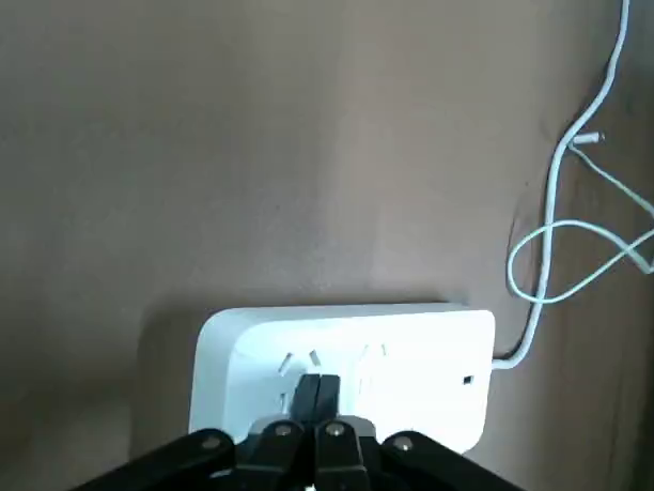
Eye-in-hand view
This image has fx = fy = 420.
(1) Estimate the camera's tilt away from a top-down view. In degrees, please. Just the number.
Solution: 41
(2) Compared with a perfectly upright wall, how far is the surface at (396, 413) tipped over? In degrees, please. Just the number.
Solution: 89
